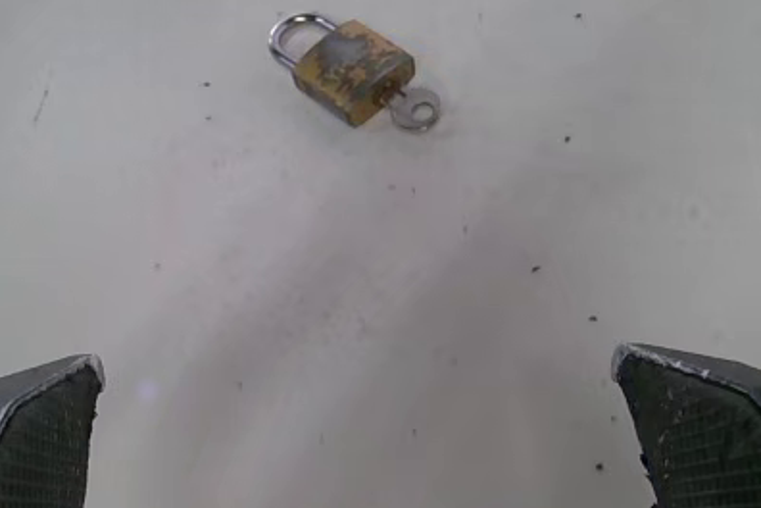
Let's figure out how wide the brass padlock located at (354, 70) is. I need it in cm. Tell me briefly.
A gripper closing on the brass padlock located at (354, 70) needs an opening of about 2.3cm.

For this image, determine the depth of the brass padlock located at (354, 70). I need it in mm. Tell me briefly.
The brass padlock located at (354, 70) sits 180mm from the camera.

